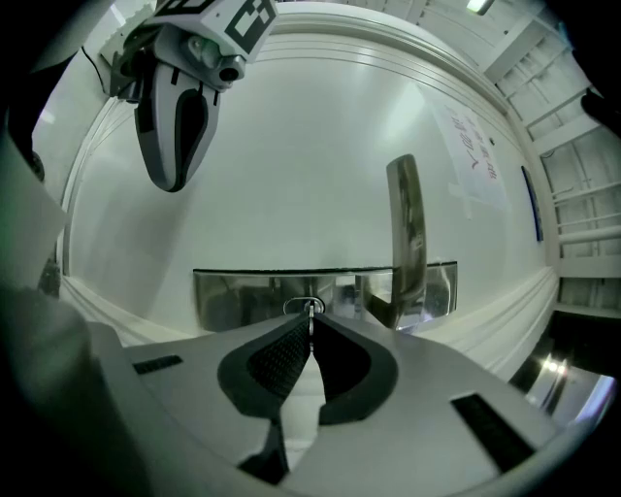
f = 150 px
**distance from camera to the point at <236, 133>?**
~0.144 m

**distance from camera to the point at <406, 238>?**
~0.085 m

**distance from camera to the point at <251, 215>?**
~0.143 m

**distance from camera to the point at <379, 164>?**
~0.149 m

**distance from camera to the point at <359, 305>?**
~0.131 m

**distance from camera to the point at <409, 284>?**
~0.082 m

